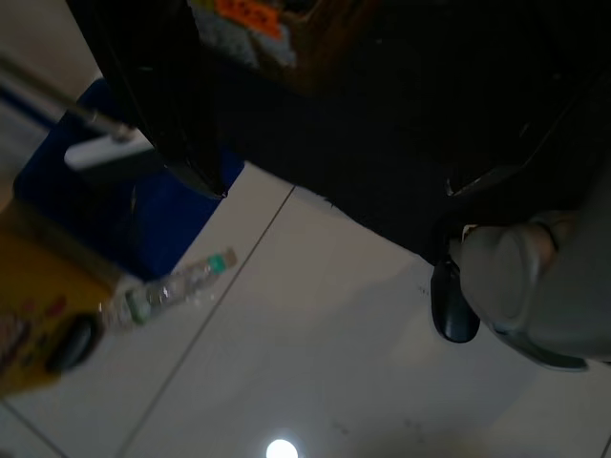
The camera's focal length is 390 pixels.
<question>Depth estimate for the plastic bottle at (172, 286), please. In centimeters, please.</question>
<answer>62.8 centimeters or so.</answer>
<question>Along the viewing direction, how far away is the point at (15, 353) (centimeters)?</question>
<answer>That's 51.7 centimeters.</answer>
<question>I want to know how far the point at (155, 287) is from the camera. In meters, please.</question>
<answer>0.626 meters or so.</answer>
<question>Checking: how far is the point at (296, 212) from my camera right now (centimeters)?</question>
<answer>Roughly 63.3 centimeters.</answer>
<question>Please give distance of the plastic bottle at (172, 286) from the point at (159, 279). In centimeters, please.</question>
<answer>Just about 2.9 centimeters.</answer>
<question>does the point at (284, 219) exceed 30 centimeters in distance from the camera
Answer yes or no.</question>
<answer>Yes</answer>
